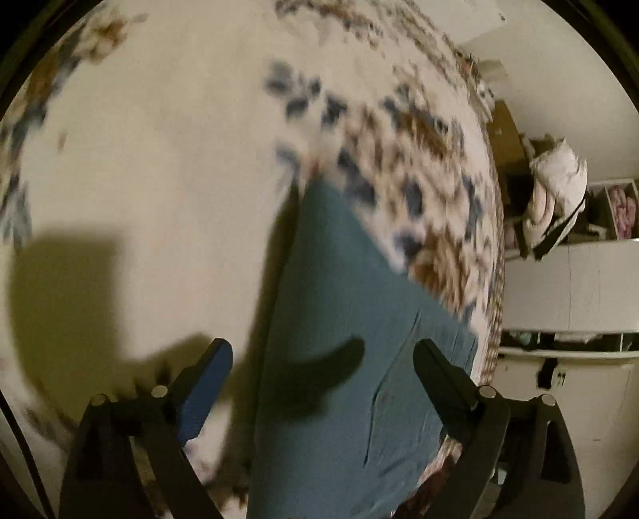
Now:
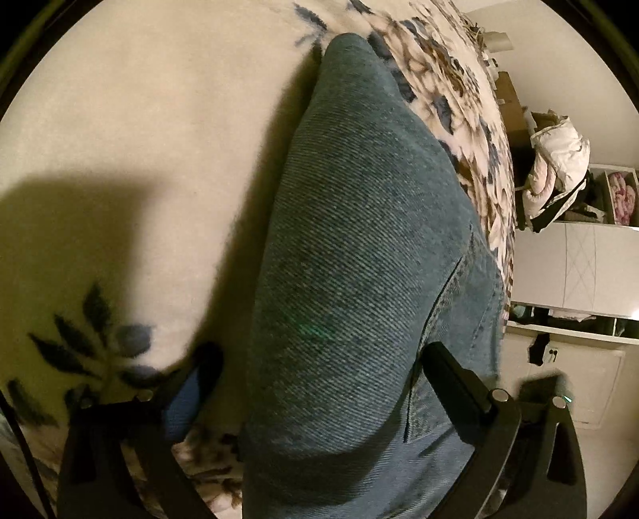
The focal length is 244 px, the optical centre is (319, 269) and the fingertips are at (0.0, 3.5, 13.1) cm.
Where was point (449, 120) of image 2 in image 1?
[419, 202]
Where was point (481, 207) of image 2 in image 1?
[450, 273]
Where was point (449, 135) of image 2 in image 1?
[416, 221]
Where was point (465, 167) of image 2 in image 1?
[430, 245]
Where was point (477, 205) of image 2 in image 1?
[446, 272]
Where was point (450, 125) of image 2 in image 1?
[420, 207]
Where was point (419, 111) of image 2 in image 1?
[381, 218]
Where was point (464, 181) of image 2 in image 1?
[430, 255]
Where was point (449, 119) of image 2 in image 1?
[419, 201]
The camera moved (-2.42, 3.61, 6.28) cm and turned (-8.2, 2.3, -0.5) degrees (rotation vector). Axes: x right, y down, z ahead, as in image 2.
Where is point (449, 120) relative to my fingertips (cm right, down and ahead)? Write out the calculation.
In image 1: (419, 202)
Lens distortion: too large to triangulate
Depth by eye: about 18.7 cm
Right of the camera: about 13.1 cm
Down from the camera: about -15.1 cm
From the fingertips = (right, down, depth) - fingertips = (13.1, -15.1, 18.7) - (0.0, 3.5, 13.1) = (13.1, -18.6, 5.6) cm
Between the fingers? no
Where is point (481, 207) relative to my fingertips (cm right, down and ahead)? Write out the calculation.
In image 1: (450, 273)
Lens distortion: too large to triangulate
Depth by eye: about 23.7 cm
Right of the camera: about 19.3 cm
Down from the camera: about -7.4 cm
From the fingertips = (right, down, depth) - fingertips = (19.3, -7.4, 23.7) - (0.0, 3.5, 13.1) = (19.3, -10.9, 10.6) cm
Between the fingers? no
